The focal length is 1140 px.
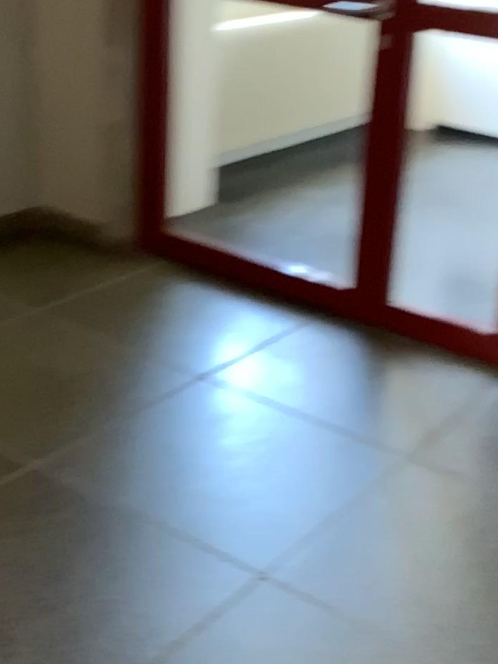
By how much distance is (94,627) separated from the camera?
93.5 inches

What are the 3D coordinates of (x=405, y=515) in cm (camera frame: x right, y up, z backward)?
(38, -45, -282)

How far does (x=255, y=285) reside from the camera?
4.12 metres

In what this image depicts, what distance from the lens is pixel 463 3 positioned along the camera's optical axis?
3356 mm

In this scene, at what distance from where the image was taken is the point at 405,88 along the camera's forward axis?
11.6 feet

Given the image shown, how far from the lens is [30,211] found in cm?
452

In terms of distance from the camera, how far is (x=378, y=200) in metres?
3.66

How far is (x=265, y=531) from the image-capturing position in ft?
8.94

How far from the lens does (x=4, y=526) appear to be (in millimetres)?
2687

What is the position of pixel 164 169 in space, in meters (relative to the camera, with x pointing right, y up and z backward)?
(-0.34, 0.66, -4.59)

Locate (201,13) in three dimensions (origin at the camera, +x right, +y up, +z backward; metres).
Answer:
(-0.18, 1.23, -4.38)

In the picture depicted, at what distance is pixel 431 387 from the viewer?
3460mm
